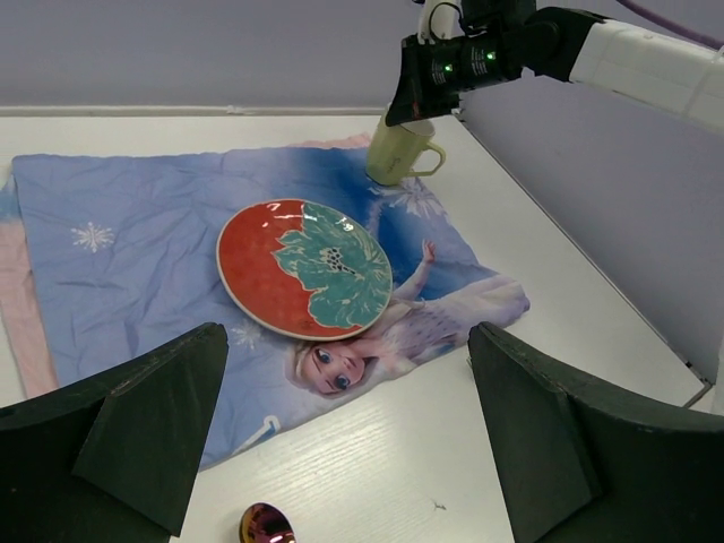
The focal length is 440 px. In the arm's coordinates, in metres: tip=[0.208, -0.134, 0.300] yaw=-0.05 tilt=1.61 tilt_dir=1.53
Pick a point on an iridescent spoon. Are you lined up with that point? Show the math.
Iridescent spoon: pixel (265, 525)
Where the gripper would land if lowered straight down: (245, 515)
Offset right in the picture: about 0.016 m
Offset up in the picture: about -0.004 m
Picture right, in the arm's axes = (cos(yaw), sin(yaw)) = (cos(-0.05), sin(-0.05)) = (0.999, -0.050)
Picture up, in the arm's axes = (-sin(yaw), cos(yaw)) = (0.050, 0.999)
Move = offset right * picture right + offset up * picture up = 0.016 * (0.999, -0.050) + (-0.004) * (0.050, 0.999) = (0.016, -0.005) m
New position = tip + move = (0.208, -0.134) + (0.016, -0.005) = (0.224, -0.139) m
Length of the move = sqrt(0.016^2 + (-0.005)^2) = 0.017 m
Lined up (within 0.02 m)? 0.017 < 0.02, so yes
